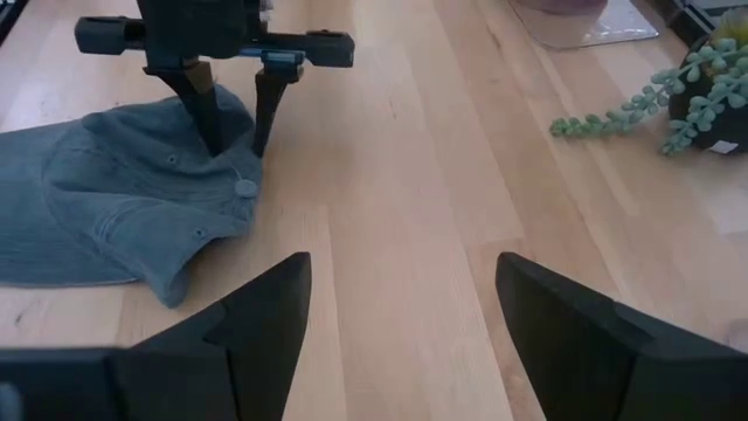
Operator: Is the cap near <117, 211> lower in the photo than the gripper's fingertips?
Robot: no
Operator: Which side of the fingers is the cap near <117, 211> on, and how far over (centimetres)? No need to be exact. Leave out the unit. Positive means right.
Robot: -17
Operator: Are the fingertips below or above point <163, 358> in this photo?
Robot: above
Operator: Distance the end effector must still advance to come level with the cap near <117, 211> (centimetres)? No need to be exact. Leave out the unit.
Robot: 12
